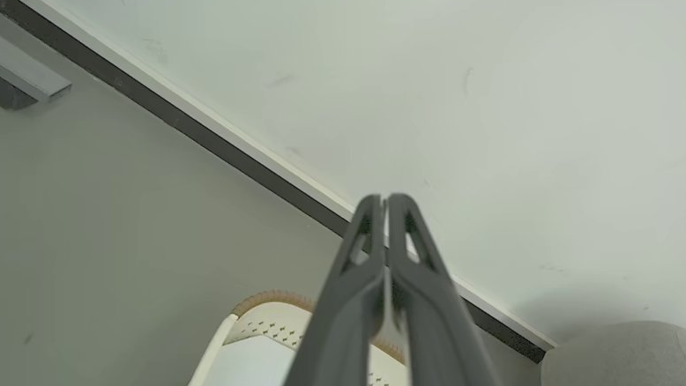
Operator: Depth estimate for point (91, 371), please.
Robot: Looks like 18.4in.
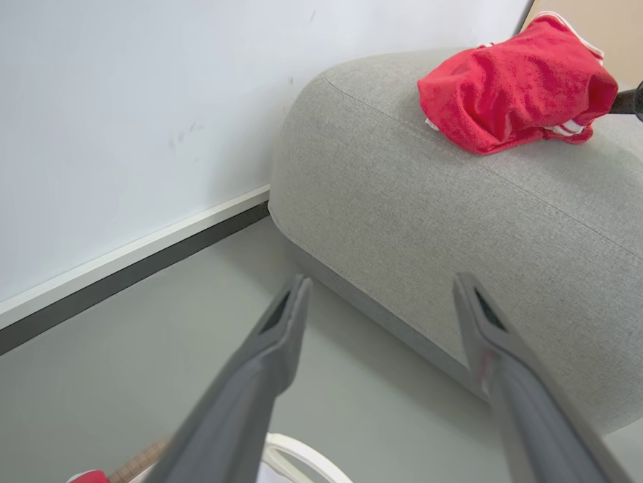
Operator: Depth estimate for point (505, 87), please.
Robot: Looks like 12.2in.
